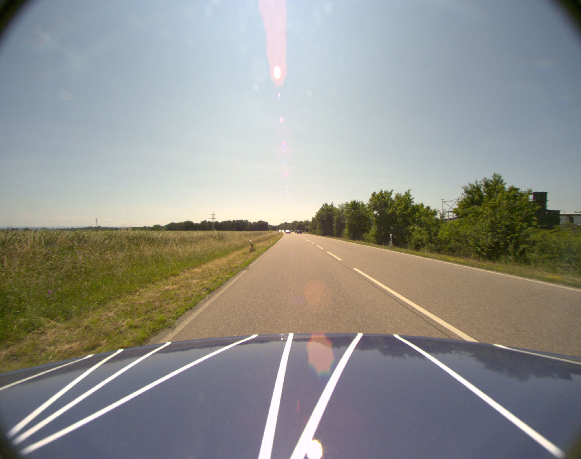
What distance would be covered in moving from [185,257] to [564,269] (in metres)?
14.6

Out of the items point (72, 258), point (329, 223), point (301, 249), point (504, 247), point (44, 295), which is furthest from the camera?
point (329, 223)

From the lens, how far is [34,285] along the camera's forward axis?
15.1 feet

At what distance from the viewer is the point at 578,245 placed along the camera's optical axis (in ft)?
23.0

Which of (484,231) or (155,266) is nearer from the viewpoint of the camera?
(155,266)

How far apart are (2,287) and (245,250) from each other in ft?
43.7

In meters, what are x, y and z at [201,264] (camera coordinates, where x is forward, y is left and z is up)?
(9.70, 4.30, -1.57)

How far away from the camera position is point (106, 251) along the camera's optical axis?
8.02 meters

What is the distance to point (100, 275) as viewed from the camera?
5848 mm

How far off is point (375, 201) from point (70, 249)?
67.7ft

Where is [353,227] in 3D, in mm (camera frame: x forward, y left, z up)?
(28842, -8791, 599)

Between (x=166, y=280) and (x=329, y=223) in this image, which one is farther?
(x=329, y=223)

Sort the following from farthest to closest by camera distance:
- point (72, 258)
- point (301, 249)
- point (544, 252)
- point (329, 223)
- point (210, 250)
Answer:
point (329, 223), point (301, 249), point (210, 250), point (544, 252), point (72, 258)

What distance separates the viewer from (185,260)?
933 centimetres

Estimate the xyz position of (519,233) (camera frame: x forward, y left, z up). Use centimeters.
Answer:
(867, -969, -7)

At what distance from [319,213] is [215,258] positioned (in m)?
41.3

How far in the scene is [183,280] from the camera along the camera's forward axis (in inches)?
276

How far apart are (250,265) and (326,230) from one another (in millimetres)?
40620

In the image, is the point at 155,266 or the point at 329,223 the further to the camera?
the point at 329,223

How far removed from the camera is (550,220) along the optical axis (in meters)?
18.0

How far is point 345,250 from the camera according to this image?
49.8 feet

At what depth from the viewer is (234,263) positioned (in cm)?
1051

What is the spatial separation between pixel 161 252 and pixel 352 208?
24399mm
